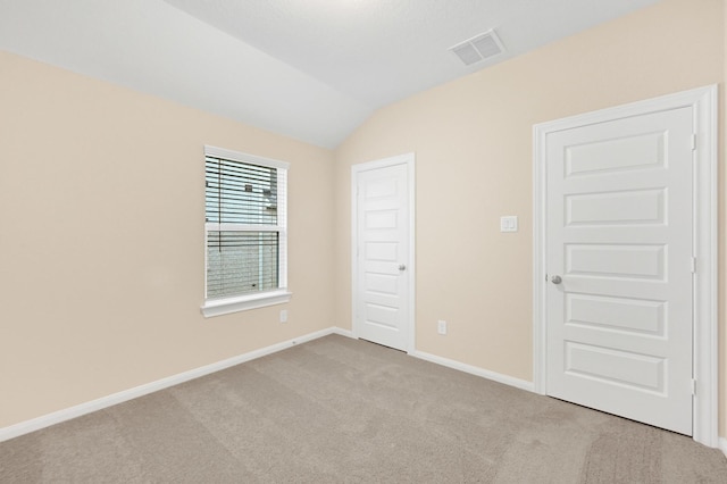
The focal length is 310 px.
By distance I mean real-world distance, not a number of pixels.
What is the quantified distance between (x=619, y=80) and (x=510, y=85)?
730 millimetres

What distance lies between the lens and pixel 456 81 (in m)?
2.92

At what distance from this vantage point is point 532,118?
8.23 ft

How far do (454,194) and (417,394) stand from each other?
1.79m

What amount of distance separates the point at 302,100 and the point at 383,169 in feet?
3.63

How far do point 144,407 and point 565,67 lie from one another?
4.03 m

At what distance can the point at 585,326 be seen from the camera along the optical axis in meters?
2.29

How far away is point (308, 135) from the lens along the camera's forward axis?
3.62 metres

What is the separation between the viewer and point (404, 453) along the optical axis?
1.81 metres

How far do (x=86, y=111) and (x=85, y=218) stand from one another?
768 millimetres

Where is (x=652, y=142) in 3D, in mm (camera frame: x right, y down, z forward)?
(1872, -644, 2027)

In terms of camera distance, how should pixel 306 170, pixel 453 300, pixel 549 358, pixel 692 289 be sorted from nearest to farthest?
pixel 692 289 < pixel 549 358 < pixel 453 300 < pixel 306 170

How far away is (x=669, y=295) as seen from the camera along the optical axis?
1.99 m

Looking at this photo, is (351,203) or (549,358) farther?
(351,203)

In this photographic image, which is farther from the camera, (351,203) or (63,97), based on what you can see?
(351,203)

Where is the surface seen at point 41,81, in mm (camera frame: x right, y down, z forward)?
(-2134, -1065, 2074)

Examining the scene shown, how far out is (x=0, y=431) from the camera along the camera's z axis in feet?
6.36

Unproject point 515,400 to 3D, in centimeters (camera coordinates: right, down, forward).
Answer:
(115, 121, 238)

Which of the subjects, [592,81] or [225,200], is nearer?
[592,81]

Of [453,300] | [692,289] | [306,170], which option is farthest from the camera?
[306,170]

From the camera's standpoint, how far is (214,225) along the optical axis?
2.99 m

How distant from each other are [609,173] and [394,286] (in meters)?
2.13

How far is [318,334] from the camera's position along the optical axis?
3.89m
